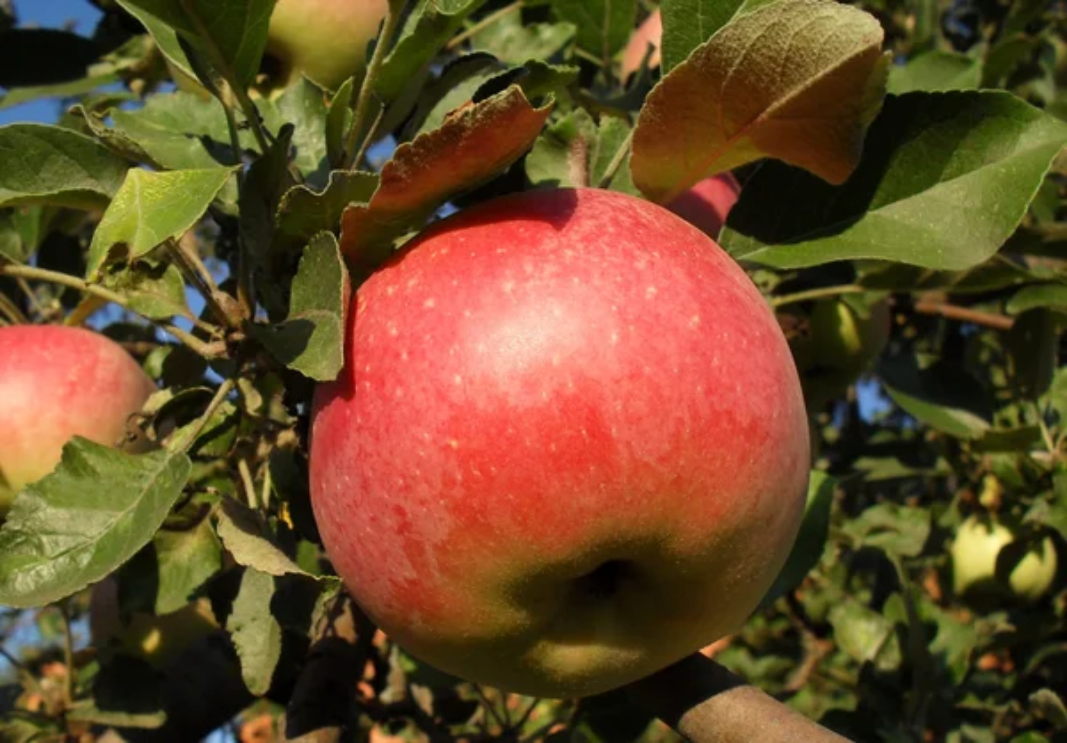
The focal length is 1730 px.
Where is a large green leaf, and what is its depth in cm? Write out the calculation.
Location: (313, 315)
Endpoints: (303, 374), (329, 233)
Apparent span = √((329 − 303)² + (374 − 233)²) = 143 px
True span ≈ 2.4 cm
Depth = focal length × true span / apparent span = 1730 × 2.4 / 143 = 29.0 cm
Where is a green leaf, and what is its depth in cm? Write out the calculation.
Location: (440, 171)
Endpoints: (342, 247), (550, 102)
Apparent span = √((550 − 342)² + (247 − 102)²) = 254 px
True span ≈ 4.2 cm
Depth = focal length × true span / apparent span = 1730 × 4.2 / 254 = 28.6 cm
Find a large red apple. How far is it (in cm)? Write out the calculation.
Location: (561, 443)
Endpoints: (457, 674), (664, 208)
Apparent span = √((664 − 457)² + (674 − 208)²) = 510 px
True span ≈ 8.3 cm
Depth = focal length × true span / apparent span = 1730 × 8.3 / 510 = 28.2 cm
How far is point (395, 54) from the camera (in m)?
0.314
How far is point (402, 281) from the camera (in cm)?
29.1
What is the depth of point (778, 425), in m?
0.285
